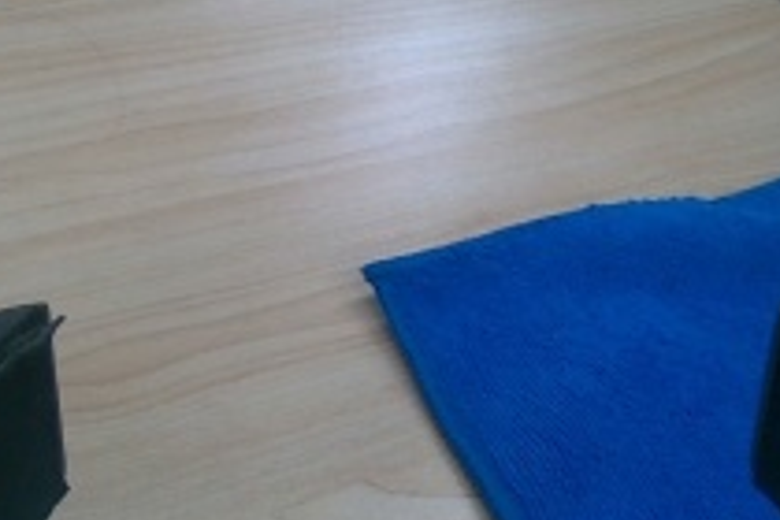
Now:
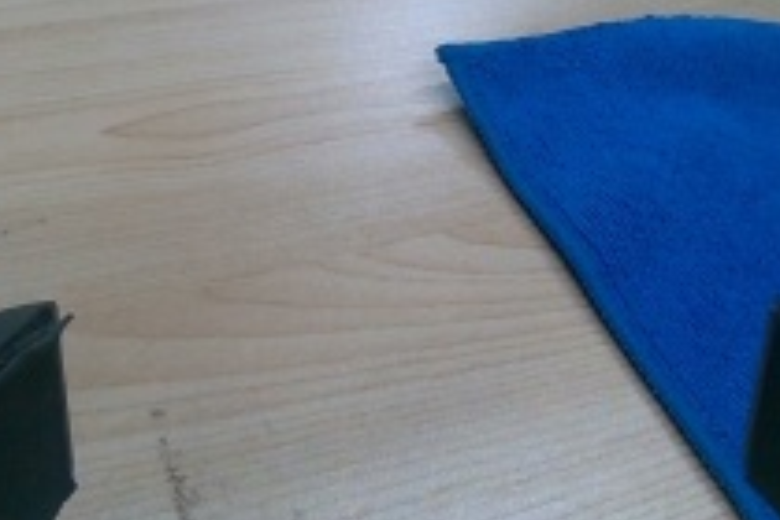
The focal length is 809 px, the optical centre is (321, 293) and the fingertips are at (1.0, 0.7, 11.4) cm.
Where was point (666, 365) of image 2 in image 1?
out of view
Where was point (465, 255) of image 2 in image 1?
[386, 510]
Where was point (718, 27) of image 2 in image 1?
[663, 215]
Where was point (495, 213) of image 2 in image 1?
[420, 455]
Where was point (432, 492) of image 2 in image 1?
out of view
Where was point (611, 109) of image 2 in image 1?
[548, 317]
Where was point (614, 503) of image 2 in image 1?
out of view
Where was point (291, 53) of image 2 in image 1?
[216, 270]
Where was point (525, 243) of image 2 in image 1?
[451, 490]
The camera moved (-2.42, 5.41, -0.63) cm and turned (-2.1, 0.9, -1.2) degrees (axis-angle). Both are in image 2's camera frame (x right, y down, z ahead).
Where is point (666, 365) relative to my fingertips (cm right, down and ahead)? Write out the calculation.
Match in image 1: out of view, so can't triangulate
Depth: about 18.6 cm
Right of the camera = (x - centre x) * depth / focal length = (666 - 321) * 18.6 / 809 = 7.9 cm
Down from the camera = (y - centre y) * depth / focal length = (365 - 293) * 18.6 / 809 = 1.7 cm
Offset = (right, down, depth) - fingertips = (7.9, 1.7, 18.6) - (1.0, 0.7, 11.4) = (6.9, 1.0, 7.2) cm
Is that point where the fingertips would close? no
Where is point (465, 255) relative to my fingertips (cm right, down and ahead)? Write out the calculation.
Match in image 1: (386, 510)
Lens distortion: small
Corrected for the turn = (386, 510) rotated by (2.1, -0.9, 1.2) degrees = (368, 479)
Parallax in y = 479 - 255 = 224 px
Pixels from centre = 479 - 293 = 186 px
Depth = (focal length * move down - pixels from centre * move ahead) / parallax = (809 * 5.41 - 186 * (-0.63)) / 224 = (4376.69 - (-117.18)) / 224 = 4493.87 / 224 = 20.1 cm
Right of the camera = (x - centre x) * depth / focal length = (465 - 321) * 20.1 / 809 = 3.6 cm
Down from the camera = (y - centre y) * depth / focal length = (255 - 293) * 20.1 / 809 = -0.9 cm
Offset = (right, down, depth) - fingertips = (3.6, -0.9, 20.1) - (1.0, 0.7, 11.4) = (2.6, -1.6, 8.7) cm
Is that point where the fingertips would close? no
